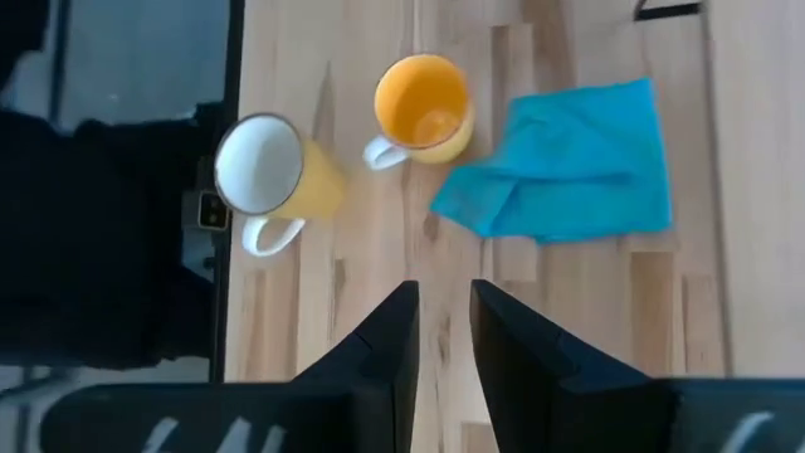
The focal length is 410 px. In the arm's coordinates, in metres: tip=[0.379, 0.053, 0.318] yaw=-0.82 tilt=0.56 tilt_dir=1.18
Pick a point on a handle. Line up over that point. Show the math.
Handle: at (384, 155)
Where the gripper would land: (500, 292)
Error right in the image ~ -0.103 m
Error up in the image ~ 0.130 m
Image right, in the arm's axes = (cos(yaw), sin(yaw)) = (cos(-0.82), sin(-0.82)) = (0.682, -0.731)
Image up, in the arm's axes = (-sin(yaw), cos(yaw)) = (0.731, 0.682)
Move = error right * image right + error up * image up = -0.103 * (0.682, -0.731) + 0.130 * (0.731, 0.682) = (0.025, 0.164) m
Goal = tip + move = (0.379, 0.053) + (0.025, 0.164) = (0.404, 0.217) m
Distance to move = sqrt(0.025**2 + 0.164**2) = 0.166 m
Lined up to begin with (within 0.02 m)? 0.166 >= 0.02, so no
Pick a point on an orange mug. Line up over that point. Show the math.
Orange mug: at (423, 105)
Where the gripper would land: (500, 292)
Error right in the image ~ -0.070 m
Error up in the image ~ 0.189 m
Image right, in the arm's axes = (cos(yaw), sin(yaw)) = (cos(-0.82), sin(-0.82)) = (0.682, -0.731)
Image up, in the arm's axes = (-sin(yaw), cos(yaw)) = (0.731, 0.682)
Move = error right * image right + error up * image up = -0.070 * (0.682, -0.731) + 0.189 * (0.731, 0.682) = (0.090, 0.180) m
Goal = tip + move = (0.379, 0.053) + (0.090, 0.180) = (0.469, 0.233) m
Distance to move = sqrt(0.090**2 + 0.180**2) = 0.201 m
Lined up to begin with (within 0.02 m)? 0.201 >= 0.02, so no
